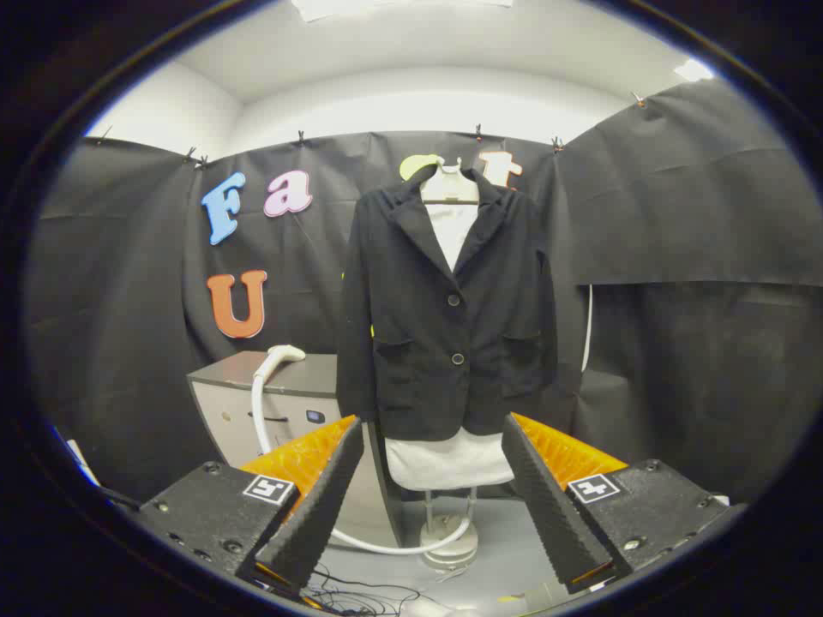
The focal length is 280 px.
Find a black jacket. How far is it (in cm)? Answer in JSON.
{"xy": [453, 367], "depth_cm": 49.5}
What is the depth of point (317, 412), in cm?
49.9
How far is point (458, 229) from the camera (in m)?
0.54
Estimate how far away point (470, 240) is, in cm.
49.4
